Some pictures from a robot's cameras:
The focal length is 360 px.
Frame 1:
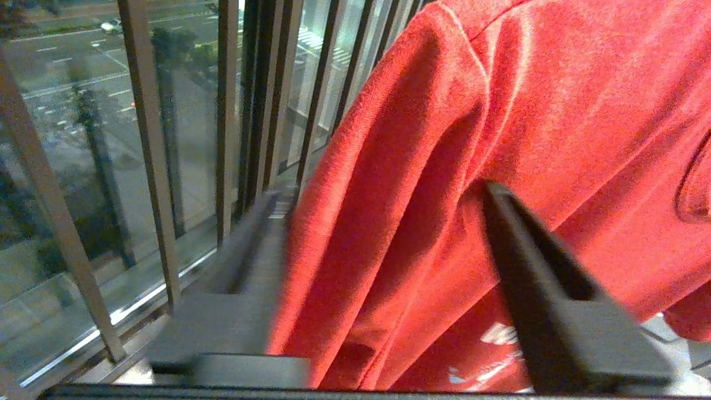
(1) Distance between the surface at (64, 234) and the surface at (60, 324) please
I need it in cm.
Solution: My estimate is 20 centimetres.
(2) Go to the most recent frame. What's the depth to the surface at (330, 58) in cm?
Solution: Depth: 73 centimetres.
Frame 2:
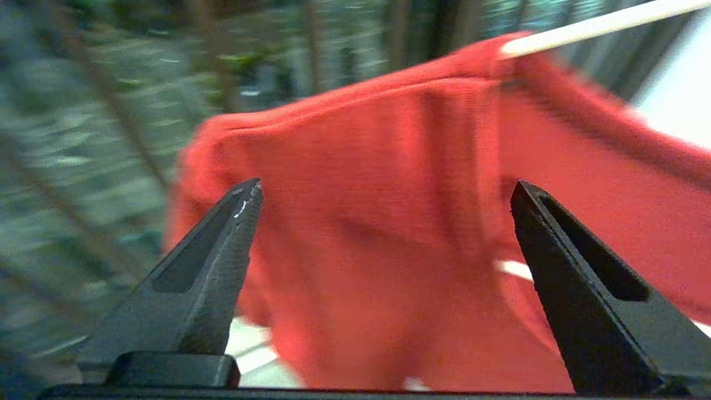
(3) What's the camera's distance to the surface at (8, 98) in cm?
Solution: It's about 42 centimetres away.
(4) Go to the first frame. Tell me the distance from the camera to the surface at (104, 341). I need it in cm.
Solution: It's 65 centimetres away.
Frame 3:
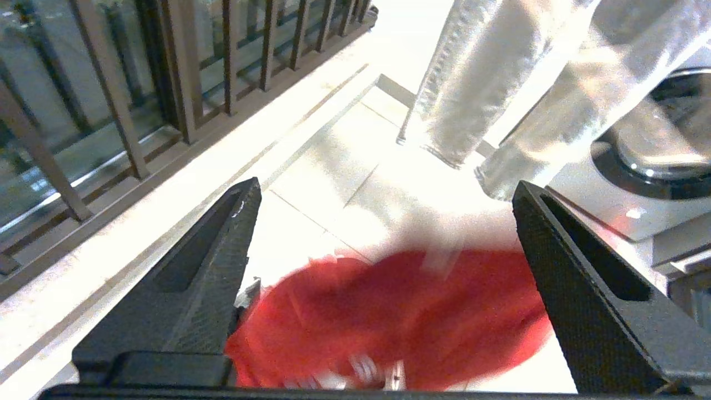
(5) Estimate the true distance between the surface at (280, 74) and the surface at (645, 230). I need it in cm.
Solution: Roughly 149 centimetres in a straight line.
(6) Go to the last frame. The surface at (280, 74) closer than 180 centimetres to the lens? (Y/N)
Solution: Y.
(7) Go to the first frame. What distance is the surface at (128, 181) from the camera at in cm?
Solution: It's 53 centimetres away.
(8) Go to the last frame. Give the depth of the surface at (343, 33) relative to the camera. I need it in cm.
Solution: 114 centimetres.
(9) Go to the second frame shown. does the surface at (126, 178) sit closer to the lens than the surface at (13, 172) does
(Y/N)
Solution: N.
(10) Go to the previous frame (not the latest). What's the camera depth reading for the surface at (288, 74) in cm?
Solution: It's roughly 56 centimetres from the lens.
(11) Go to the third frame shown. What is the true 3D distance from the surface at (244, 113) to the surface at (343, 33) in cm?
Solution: Somewhere around 47 centimetres.
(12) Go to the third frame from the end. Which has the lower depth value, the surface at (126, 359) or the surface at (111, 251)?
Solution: Closer: the surface at (111, 251)
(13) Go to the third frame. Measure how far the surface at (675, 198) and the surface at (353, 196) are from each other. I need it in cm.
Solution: They're about 111 centimetres apart.
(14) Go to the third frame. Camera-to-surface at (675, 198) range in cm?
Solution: 124 centimetres or so.
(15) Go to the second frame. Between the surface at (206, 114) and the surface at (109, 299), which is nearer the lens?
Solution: The closer one is the surface at (206, 114).
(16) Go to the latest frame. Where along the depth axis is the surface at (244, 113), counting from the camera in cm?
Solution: I'd say 88 centimetres.
